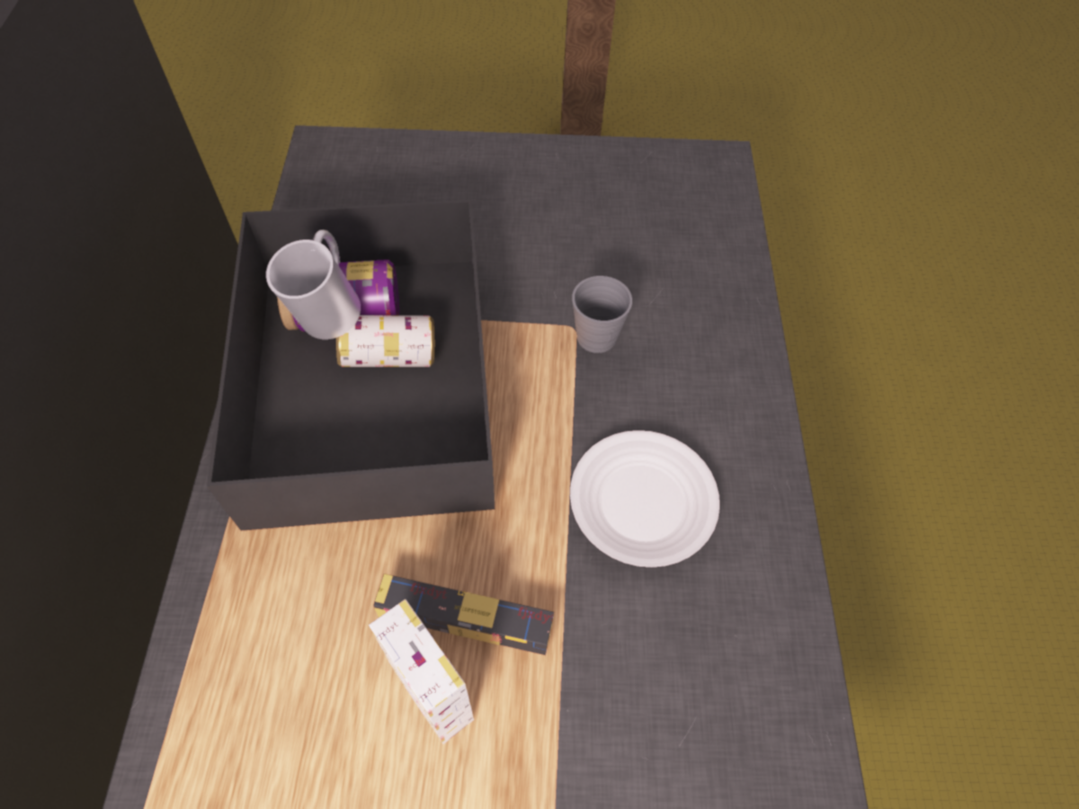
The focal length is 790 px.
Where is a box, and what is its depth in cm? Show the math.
Pixel: (423, 671)
Edges: (404, 685), (445, 657)
Apparent size = √((445 - 404)² + (685 - 657)²) = 50 px
True size ≈ 4.2 cm
Depth = focal length · true size / apparent size = 790 · 4.2 / 50 = 66.4 cm
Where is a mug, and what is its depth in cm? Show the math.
Pixel: (306, 275)
Edges: (293, 242), (333, 337)
Apparent size = √((333 - 293)² + (337 - 242)²) = 103 px
True size ≈ 12.1 cm
Depth = focal length · true size / apparent size = 790 · 12.1 / 103 = 92.8 cm
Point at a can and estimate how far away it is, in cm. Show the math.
Pixel: (387, 342)
Edges: (336, 341), (433, 341)
Apparent size = 433 - 336 = 97 px
True size ≈ 12.0 cm
Depth = focal length · true size / apparent size = 790 · 12.0 / 97 = 97.7 cm
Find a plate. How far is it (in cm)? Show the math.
Pixel: (645, 498)
Edges: (592, 446), (696, 550)
Apparent size = √((696 - 592)² + (550 - 446)²) = 147 px
True size ≈ 17.6 cm
Depth = focal length · true size / apparent size = 790 · 17.6 / 147 = 94.6 cm
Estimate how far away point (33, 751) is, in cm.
96.2
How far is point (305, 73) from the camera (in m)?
2.332
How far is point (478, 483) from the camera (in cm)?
88.3
